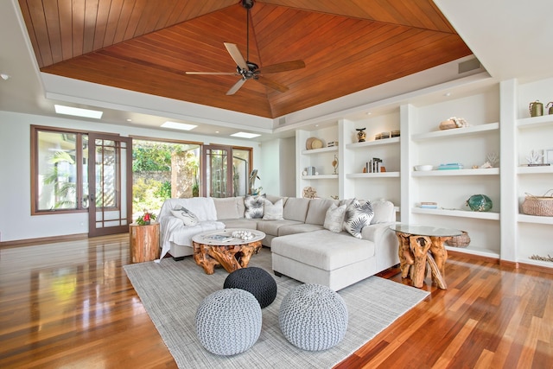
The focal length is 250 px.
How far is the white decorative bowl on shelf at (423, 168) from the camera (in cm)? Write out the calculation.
Edge pixels: (413, 168), (433, 167)
Actual size ≈ 34.4 cm
Size in pixels = sqrt((433 - 413)^2 + (168 - 167)^2) = 20 px
Depth = focal length * actual size / size in pixels = 250 * 34.4 / 20 = 430.0 cm
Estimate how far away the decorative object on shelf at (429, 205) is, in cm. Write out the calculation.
Edge pixels: (419, 205), (437, 205)
Actual size ≈ 31.3 cm
Size in pixels = 437 - 419 = 18 px
Depth = focal length * actual size / size in pixels = 250 * 31.3 / 18 = 434.7 cm
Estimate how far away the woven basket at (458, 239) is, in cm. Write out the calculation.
Edge pixels: (445, 241), (470, 241)
Actual size ≈ 39.9 cm
Size in pixels = 470 - 445 = 25 px
Depth = focal length * actual size / size in pixels = 250 * 39.9 / 25 = 399.0 cm
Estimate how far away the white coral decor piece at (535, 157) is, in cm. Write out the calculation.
Edge pixels: (526, 157), (543, 157)
Actual size ≈ 24.0 cm
Size in pixels = 543 - 526 = 17 px
Depth = focal length * actual size / size in pixels = 250 * 24.0 / 17 = 352.9 cm
